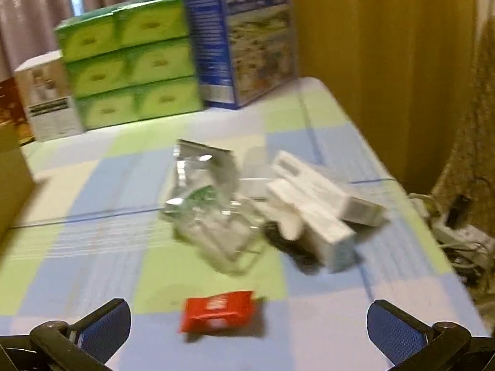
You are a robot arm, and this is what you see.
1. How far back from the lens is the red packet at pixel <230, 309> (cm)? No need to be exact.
28 cm.
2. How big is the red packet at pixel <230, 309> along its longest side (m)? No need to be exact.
0.06 m.
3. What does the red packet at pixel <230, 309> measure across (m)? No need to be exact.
0.03 m.
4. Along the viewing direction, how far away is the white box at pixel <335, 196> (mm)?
341 mm.
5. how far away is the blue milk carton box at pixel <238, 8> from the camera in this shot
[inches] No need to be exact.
23 in.
